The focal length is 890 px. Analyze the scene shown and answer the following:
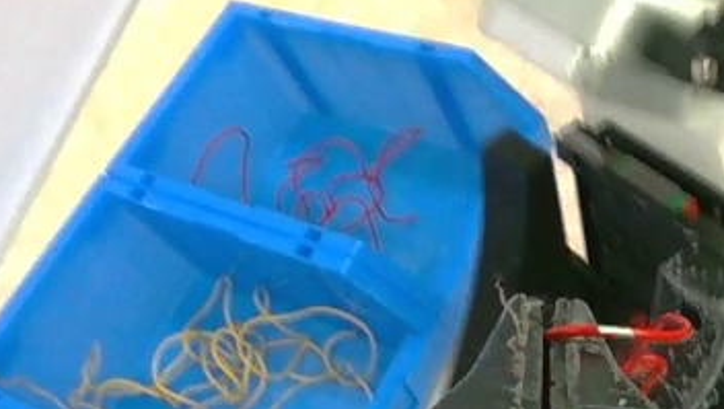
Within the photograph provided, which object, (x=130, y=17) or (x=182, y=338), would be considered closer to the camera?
(x=182, y=338)

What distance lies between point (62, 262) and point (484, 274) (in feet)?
1.310

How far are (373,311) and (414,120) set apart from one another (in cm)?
17.1

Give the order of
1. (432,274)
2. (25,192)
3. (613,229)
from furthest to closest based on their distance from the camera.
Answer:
(25,192), (432,274), (613,229)

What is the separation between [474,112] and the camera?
23.40 inches

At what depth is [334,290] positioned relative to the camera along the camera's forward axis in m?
0.543

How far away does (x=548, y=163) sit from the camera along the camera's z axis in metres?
0.237

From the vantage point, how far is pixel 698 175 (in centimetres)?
20.4

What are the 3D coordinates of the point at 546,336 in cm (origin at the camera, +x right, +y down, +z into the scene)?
(2.5, 1.8, 12.1)

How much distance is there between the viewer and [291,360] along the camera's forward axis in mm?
609

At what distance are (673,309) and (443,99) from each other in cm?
41.1

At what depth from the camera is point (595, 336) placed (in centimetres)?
12.0

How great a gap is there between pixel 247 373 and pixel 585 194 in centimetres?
41.3

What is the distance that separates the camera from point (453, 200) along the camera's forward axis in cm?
63.4

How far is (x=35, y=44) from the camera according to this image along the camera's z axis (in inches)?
33.54

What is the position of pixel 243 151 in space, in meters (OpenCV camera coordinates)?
(-0.083, -0.039, 0.684)

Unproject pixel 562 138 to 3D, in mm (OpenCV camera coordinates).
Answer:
(55, -18, 239)

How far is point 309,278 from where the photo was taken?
546mm

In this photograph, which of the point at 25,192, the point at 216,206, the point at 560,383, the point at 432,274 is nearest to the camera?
the point at 560,383

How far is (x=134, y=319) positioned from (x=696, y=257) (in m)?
0.506

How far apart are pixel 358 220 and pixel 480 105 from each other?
0.427 feet

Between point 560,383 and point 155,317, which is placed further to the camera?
point 155,317
